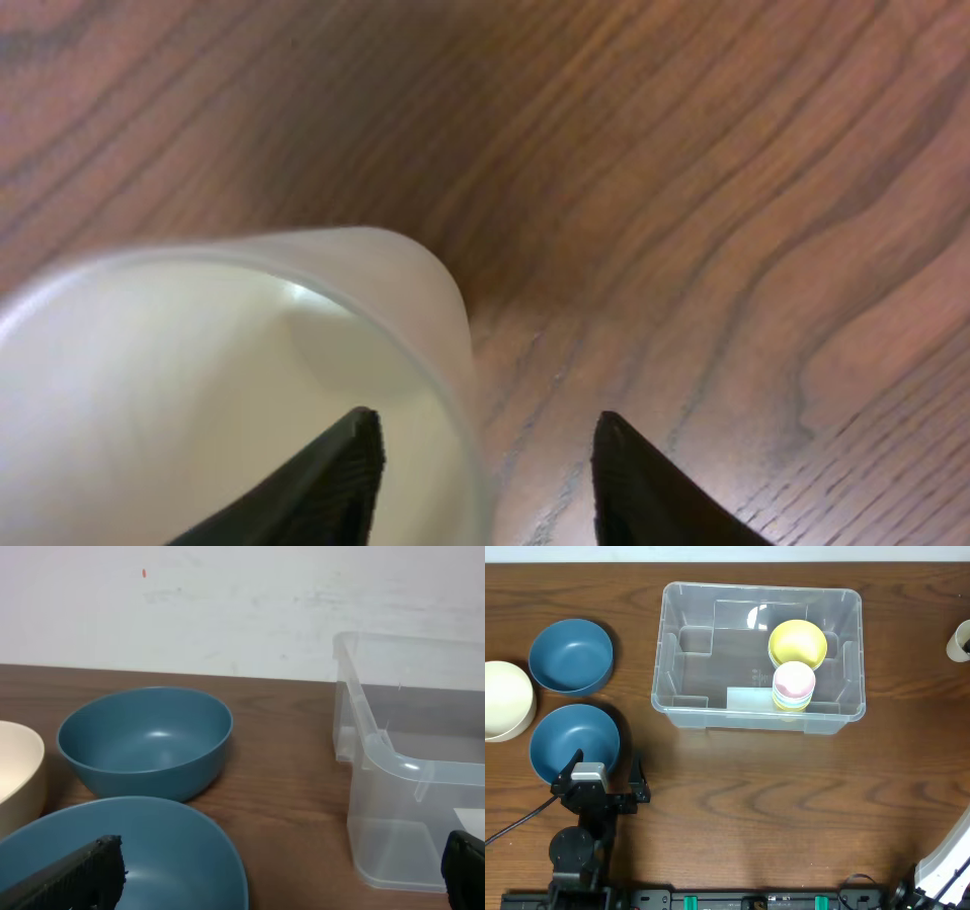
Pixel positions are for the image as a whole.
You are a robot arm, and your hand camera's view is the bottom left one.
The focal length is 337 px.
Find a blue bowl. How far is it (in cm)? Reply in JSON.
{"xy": [145, 742], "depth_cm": 40.4}
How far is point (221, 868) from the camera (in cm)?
22.0
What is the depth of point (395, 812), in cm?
21.6
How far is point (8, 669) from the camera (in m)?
0.585
